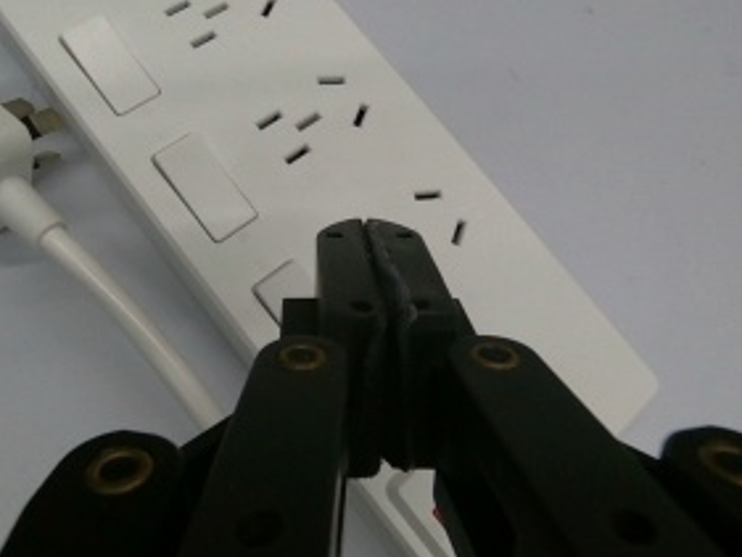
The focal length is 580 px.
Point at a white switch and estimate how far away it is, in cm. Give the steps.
Location: (96, 48)
Edges: (91, 78), (129, 49)
Apparent span = √((129 − 91)² + (78 − 49)²) = 48 px
Actual span ≈ 1.3 cm
Depth = focal length × actual span ÷ apparent span = 580 × 1.3 ÷ 48 = 15.7 cm
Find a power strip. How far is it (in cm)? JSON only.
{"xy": [257, 125], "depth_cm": 16.1}
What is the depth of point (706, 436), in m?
0.06
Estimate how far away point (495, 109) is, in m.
0.21
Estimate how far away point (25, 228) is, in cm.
14.1
